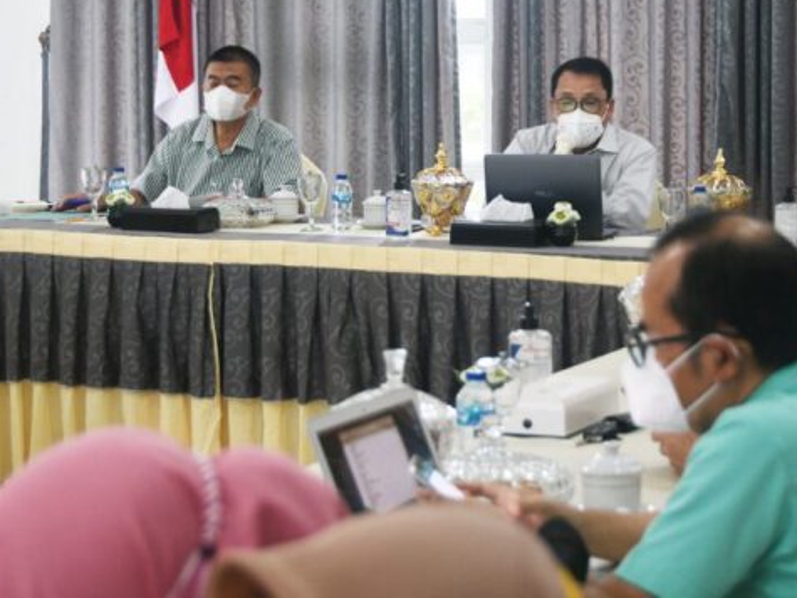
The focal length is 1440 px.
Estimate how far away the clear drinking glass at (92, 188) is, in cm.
509.0
